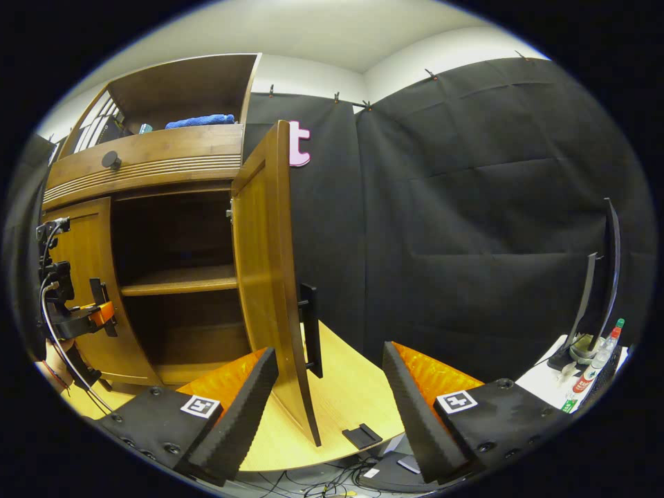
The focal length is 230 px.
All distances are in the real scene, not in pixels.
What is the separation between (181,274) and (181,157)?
0.365m

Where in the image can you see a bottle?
(591, 369)

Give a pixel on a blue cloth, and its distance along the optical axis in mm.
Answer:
[200,120], 382 mm

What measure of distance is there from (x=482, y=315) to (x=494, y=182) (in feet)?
1.821

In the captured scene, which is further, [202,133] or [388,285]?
[388,285]

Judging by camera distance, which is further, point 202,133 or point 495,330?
point 495,330

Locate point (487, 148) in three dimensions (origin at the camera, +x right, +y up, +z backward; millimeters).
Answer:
(589, 435, -605)

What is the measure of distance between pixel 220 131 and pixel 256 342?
515mm

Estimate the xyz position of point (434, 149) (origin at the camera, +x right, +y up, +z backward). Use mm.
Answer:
(455, 499, -818)

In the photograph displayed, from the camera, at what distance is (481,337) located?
0.653 meters

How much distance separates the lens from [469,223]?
2.373 ft

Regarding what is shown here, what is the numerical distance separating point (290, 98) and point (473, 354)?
1.744 meters

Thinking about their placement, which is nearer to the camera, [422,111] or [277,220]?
[277,220]

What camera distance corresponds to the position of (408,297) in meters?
0.971

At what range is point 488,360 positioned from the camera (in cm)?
60.2

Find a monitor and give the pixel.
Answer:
[605,284]

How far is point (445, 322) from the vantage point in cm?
79.9

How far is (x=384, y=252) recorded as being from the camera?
1096 mm

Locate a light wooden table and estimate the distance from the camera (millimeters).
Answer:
(345, 401), 460 millimeters

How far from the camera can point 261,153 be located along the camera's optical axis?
21.0 cm

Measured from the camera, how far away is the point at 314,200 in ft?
3.599
